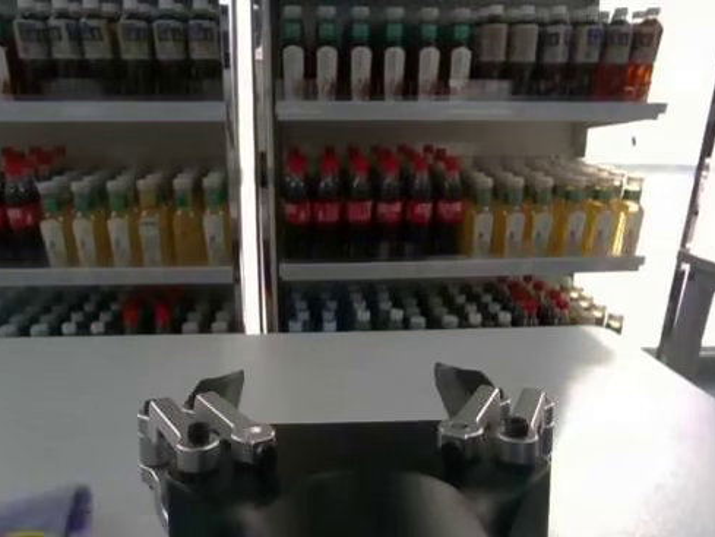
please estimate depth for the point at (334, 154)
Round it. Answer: 126cm
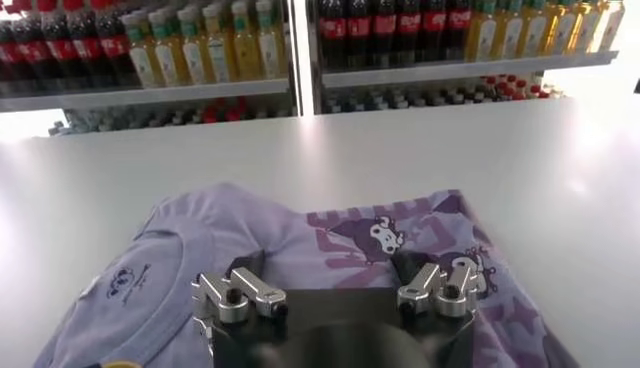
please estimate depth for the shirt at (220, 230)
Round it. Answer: 26cm
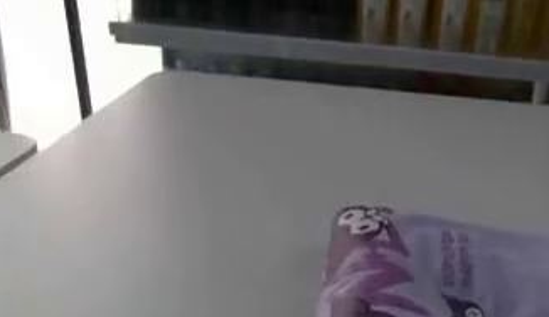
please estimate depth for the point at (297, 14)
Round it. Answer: 107cm
